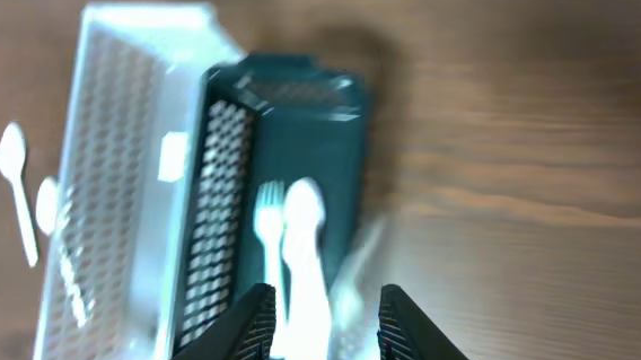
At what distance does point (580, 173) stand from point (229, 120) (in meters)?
0.282

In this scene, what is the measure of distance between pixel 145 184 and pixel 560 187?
0.387 metres

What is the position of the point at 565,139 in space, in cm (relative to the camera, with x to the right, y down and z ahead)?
(19.4, -3.2, 28.4)

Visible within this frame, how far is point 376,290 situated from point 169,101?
0.917 feet

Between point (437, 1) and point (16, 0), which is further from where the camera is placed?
point (16, 0)

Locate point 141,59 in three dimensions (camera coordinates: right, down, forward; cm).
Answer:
(-17.2, -11.6, 35.1)

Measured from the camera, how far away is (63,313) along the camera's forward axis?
31.4 centimetres

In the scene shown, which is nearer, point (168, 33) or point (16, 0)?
point (168, 33)

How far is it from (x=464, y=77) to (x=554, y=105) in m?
0.073

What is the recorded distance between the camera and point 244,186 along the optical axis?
0.336 metres

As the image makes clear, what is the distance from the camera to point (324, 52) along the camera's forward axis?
1.114 ft

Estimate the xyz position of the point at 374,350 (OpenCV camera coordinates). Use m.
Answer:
(0.047, 0.148, 0.317)

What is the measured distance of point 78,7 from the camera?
16.57 inches

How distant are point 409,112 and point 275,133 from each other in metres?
0.122

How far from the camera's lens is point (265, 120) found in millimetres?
343

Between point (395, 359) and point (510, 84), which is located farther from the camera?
point (510, 84)

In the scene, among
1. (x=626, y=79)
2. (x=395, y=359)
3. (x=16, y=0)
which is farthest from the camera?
(x=16, y=0)

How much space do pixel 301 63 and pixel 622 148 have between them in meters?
0.250

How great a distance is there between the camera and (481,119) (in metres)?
0.301

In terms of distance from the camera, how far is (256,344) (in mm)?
85

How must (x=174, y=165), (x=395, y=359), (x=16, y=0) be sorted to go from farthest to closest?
(x=16, y=0), (x=174, y=165), (x=395, y=359)

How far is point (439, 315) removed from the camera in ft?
0.998

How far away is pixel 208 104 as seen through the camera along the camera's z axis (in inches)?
10.66
